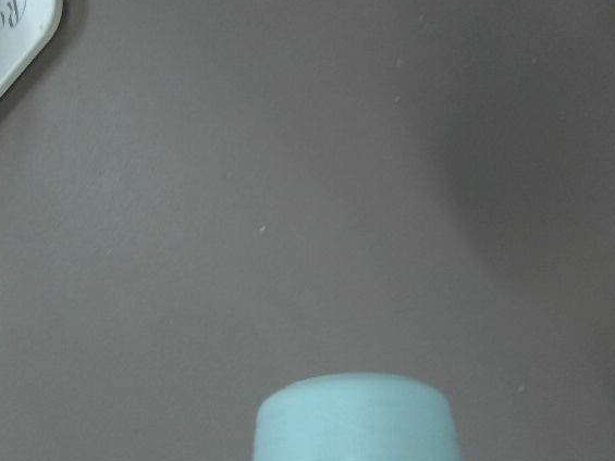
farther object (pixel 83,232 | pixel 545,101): Pixel 83,232.
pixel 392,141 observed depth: 28 centimeters.
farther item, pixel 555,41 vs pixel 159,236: Pixel 159,236.
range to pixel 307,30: 29 centimeters.
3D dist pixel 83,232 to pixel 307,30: 20 centimeters.
